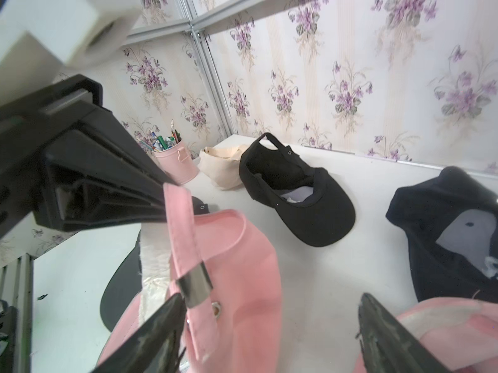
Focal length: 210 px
[request] Is the black cap at pixel (x=276, y=175) to your left, gripper-wise? Return JSON.
[reply] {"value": false}
[request] Project the fingertip-to-black cap at pixel (x=276, y=175) vector onto the approach axis: how long is it? Use inches. Return JSON.
[reply] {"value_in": 15.3}
